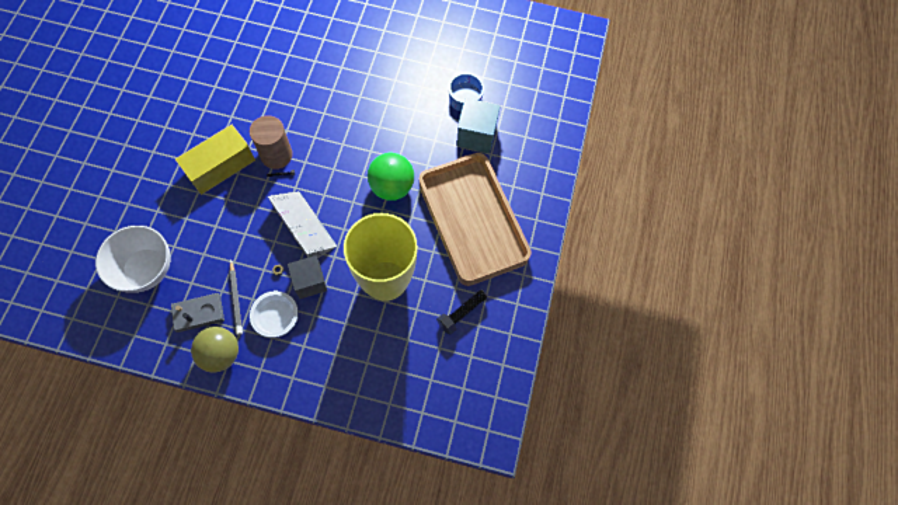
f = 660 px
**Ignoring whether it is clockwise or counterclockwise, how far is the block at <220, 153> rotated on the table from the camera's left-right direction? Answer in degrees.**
39°

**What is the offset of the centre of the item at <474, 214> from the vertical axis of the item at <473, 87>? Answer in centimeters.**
20.7 centimeters

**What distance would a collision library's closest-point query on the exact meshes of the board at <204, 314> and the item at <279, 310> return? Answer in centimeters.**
3.7 centimeters

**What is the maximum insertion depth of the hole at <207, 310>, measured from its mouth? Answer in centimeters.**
0.3 centimeters

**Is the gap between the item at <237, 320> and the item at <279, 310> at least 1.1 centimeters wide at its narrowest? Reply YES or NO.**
YES

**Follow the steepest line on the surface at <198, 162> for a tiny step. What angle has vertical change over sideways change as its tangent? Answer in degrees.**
0°

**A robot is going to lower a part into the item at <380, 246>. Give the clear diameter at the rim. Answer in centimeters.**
8.3 centimeters

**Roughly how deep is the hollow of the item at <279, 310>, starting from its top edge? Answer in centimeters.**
1.3 centimeters

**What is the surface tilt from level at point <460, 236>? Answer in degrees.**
0°

